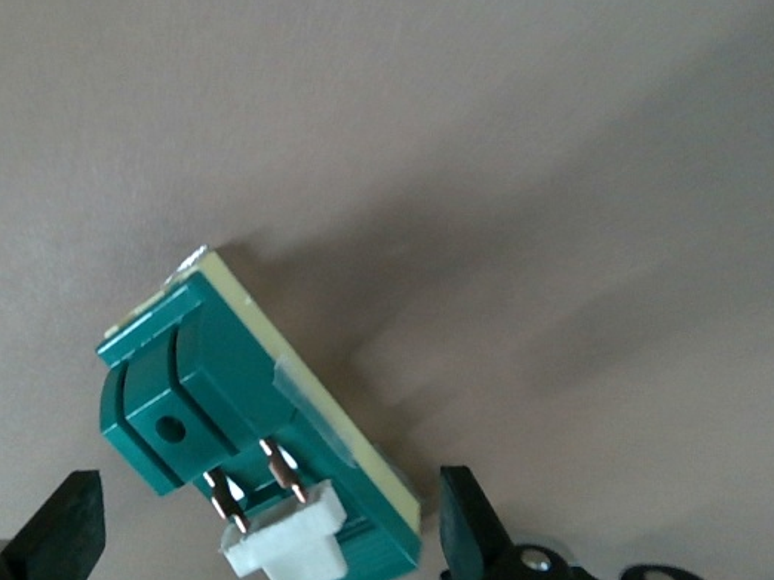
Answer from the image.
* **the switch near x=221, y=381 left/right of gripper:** Left
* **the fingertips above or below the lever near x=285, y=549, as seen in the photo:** Above
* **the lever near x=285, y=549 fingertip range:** 0.02 metres
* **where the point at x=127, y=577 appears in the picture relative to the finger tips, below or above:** Below
